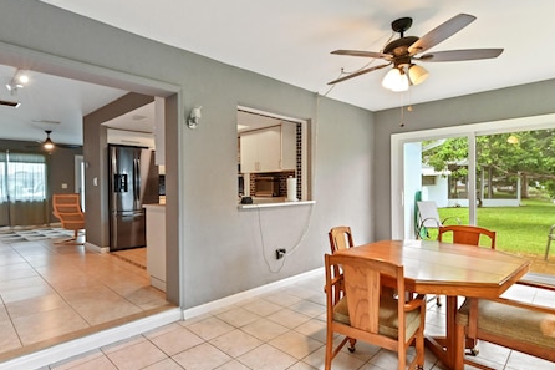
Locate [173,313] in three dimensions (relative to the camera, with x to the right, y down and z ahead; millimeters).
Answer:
(-967, 1176, 2745)

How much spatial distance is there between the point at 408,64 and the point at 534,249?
3.55 metres

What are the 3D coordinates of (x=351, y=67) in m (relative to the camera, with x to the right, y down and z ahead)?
(0.77, -1.26, 3.55)

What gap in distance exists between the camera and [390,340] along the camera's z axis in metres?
1.84

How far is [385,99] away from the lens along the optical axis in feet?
16.0

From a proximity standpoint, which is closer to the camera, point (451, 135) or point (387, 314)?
point (387, 314)

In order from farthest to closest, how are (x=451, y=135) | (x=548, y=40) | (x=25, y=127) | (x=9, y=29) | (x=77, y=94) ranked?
(x=25, y=127) → (x=451, y=135) → (x=77, y=94) → (x=548, y=40) → (x=9, y=29)

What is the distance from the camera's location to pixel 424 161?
544 centimetres

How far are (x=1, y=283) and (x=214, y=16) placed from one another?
3981 millimetres

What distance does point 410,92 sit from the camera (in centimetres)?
461

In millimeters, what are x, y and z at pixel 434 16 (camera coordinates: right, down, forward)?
(1140, -1245, 2521)

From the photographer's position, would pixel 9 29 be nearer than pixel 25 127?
Yes

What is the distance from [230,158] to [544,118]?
3797 millimetres

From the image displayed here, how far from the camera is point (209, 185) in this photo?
3045 millimetres

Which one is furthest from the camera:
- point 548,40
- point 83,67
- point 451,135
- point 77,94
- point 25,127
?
point 25,127

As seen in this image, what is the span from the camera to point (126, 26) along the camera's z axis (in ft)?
7.83

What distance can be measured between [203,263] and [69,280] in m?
2.03

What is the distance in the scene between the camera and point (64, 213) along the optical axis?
19.9 feet

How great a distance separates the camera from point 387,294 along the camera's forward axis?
242 centimetres

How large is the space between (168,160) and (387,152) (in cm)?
388

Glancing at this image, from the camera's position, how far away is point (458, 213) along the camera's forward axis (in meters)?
4.97

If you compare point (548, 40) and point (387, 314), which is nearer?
point (387, 314)

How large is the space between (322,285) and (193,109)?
8.50 ft
